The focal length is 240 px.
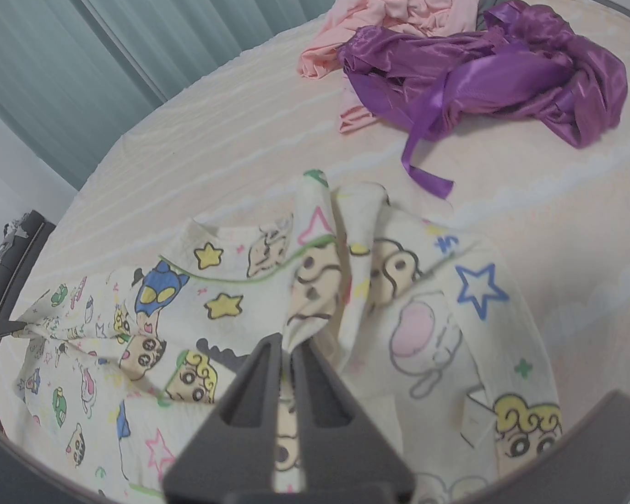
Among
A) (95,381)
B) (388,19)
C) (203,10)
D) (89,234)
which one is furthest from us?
(203,10)

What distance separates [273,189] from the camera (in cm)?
20.5

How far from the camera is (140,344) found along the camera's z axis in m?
0.16

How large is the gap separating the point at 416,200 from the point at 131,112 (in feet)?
6.11

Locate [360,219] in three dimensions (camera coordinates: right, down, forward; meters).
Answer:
(0.021, -0.015, 0.111)

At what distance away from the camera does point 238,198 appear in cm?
21.9

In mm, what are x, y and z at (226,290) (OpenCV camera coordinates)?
(-54, 25, 142)

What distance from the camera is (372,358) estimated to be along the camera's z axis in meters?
0.11

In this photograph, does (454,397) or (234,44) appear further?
(234,44)

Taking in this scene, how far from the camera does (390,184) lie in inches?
6.39

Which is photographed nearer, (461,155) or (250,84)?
(461,155)

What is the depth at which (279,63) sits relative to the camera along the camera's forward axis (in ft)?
1.41

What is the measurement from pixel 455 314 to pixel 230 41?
4.936 ft

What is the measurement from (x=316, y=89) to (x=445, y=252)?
29.6 cm

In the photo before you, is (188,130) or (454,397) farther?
(188,130)

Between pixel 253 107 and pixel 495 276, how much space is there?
39.0cm

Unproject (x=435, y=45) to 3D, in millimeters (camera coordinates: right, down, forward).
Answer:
(129, -196, 171)

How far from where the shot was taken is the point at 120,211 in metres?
0.35

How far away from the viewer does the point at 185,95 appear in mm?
744

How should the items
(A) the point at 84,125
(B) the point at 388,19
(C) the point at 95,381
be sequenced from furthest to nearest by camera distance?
(A) the point at 84,125 → (B) the point at 388,19 → (C) the point at 95,381

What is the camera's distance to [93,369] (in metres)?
0.15

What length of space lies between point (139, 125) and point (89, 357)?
1.20m
